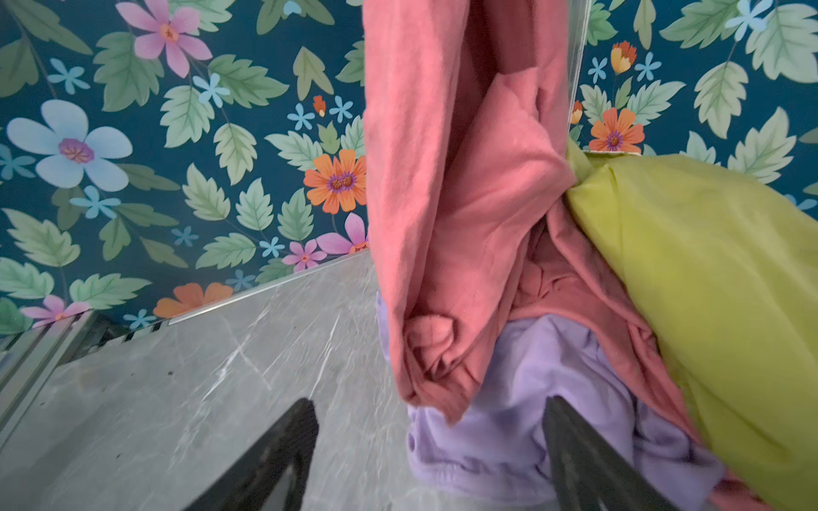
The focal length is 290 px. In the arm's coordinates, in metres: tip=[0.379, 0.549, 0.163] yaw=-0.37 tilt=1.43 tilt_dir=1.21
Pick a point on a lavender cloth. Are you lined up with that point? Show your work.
Lavender cloth: pixel (531, 398)
Spot straight below the gripper: below the image
Gap right in the image ≈ 0.061 m
Gap up in the image ≈ 0.050 m
Image right, in the arm's axes = (cos(yaw), sin(yaw)) = (cos(-0.37), sin(-0.37)) = (0.932, -0.362)
Image up, in the arm's axes = (-sin(yaw), cos(yaw)) = (0.362, 0.932)
Move = gap right × image right + gap up × image up = 0.061 × (0.932, -0.362) + 0.050 × (0.362, 0.932) = (0.075, 0.025) m
Goal = tip + move = (0.379, 0.549) + (0.075, 0.025) = (0.454, 0.574) m
Length of the move = √(0.075² + 0.025²) = 0.079 m
Lined up (within 0.02 m)? 0.079 ≥ 0.02, so no
